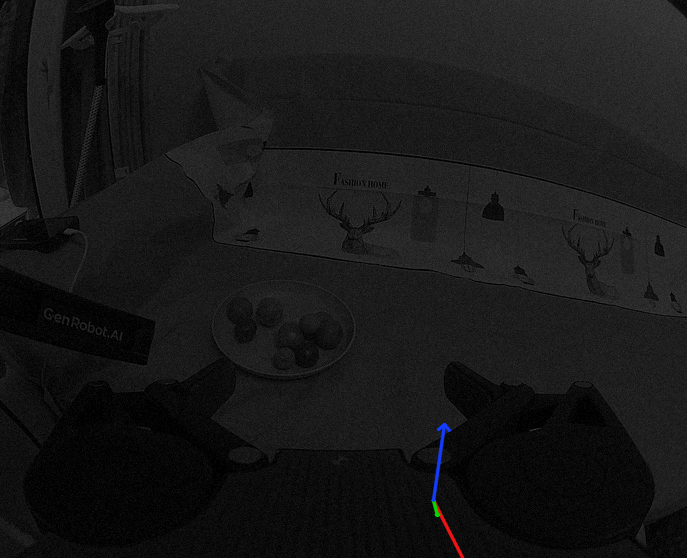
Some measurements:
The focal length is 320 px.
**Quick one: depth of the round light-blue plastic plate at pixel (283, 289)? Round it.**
51 cm

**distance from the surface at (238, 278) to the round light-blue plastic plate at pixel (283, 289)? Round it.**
10 cm

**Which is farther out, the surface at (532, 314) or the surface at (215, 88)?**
The surface at (215, 88)

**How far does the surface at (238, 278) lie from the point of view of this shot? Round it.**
54 cm

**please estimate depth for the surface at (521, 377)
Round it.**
40 cm

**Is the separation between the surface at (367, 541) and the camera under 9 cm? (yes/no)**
Yes

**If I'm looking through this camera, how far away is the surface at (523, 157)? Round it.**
63 cm

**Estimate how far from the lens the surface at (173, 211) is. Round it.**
49 cm

